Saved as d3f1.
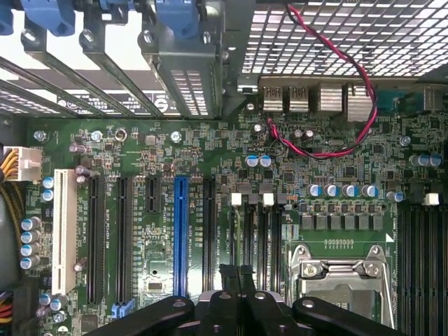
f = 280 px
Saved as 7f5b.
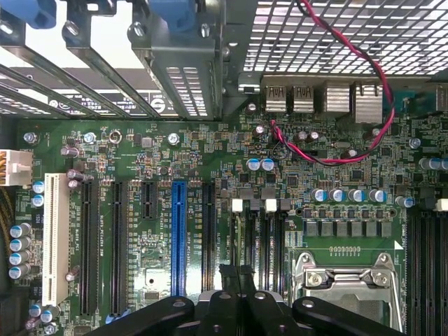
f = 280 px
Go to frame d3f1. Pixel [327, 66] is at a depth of 15 cm.
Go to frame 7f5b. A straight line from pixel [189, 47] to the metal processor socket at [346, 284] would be 18 cm long.
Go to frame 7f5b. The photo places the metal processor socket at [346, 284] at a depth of 19 cm.
